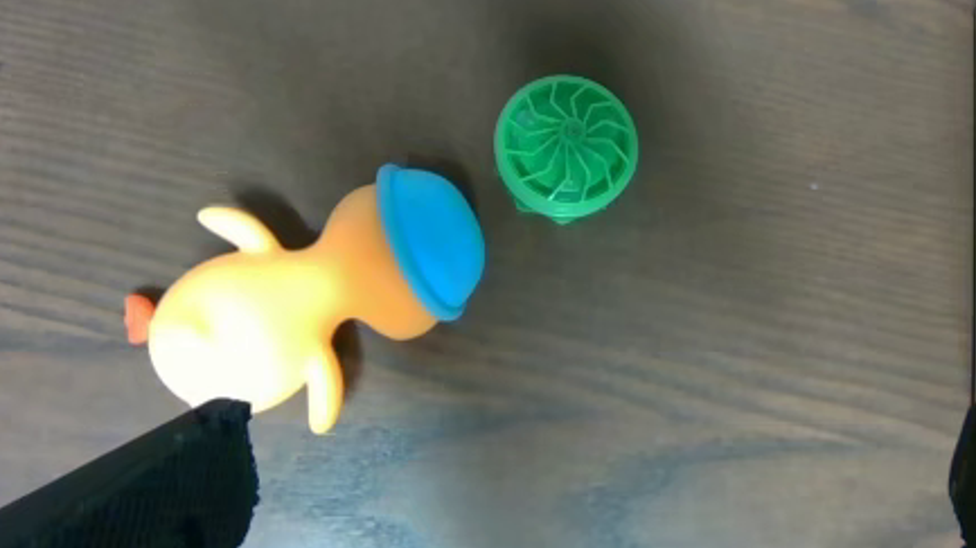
- Assuming the fingertips can cover 89 mm in a straight line, is the yellow-orange duck toy close enough for them to reach? True or false?
- False
- Which way, left or right, should the blue cap near 431,224 be dragged across the image to reach the yellow-orange duck toy?
- Left
- In image coordinates, must the yellow-orange duck toy move up or down to reach the blue cap near 431,224?
- Up
